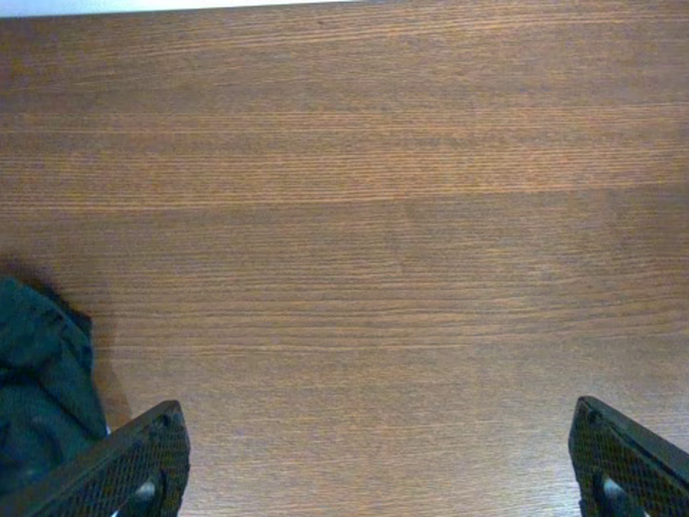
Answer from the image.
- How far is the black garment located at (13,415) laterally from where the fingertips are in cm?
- 23.3 centimeters to the left
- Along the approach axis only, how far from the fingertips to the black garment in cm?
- 14.6 centimeters
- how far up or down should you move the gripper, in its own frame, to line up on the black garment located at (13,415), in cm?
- 14.5 centimeters down
